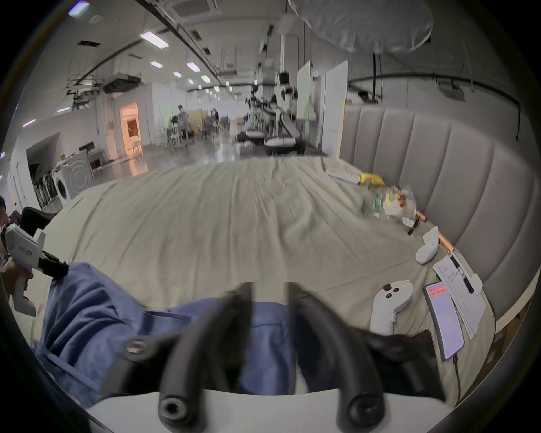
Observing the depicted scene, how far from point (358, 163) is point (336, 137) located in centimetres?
201.3

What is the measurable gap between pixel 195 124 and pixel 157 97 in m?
2.31

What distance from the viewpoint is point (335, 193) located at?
483 millimetres

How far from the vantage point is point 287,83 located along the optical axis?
202.7cm

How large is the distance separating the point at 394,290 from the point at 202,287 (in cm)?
29.9

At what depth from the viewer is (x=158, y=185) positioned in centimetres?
56.4

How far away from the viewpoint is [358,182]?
55.7 centimetres

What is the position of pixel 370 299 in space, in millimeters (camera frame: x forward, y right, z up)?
(201, 160, -132)

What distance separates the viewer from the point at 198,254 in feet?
0.92

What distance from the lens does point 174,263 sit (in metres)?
0.26

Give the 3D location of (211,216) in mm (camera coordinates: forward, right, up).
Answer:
(383, -148, 1)

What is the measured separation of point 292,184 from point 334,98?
2647 mm

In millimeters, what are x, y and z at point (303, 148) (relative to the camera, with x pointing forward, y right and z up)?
(2533, 561, 1172)

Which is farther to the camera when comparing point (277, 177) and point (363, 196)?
point (277, 177)

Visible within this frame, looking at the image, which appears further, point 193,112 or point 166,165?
point 193,112

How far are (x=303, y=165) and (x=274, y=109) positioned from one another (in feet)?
6.65

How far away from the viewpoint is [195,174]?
2.147 feet

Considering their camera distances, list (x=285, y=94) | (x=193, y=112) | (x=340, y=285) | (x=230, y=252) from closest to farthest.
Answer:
(x=340, y=285)
(x=230, y=252)
(x=285, y=94)
(x=193, y=112)

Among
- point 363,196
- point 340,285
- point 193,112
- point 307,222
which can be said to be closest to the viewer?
point 340,285

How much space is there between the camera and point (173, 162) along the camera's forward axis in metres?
2.95

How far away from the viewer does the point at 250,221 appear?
0.37m

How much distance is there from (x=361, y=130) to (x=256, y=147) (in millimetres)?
3084

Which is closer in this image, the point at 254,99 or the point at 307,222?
the point at 307,222
